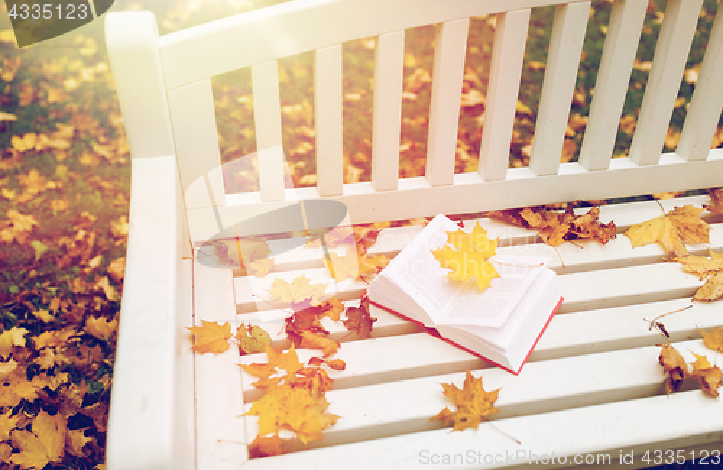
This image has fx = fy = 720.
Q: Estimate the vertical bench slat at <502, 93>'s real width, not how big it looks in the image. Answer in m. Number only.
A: 0.043
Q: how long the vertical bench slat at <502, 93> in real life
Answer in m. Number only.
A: 0.249
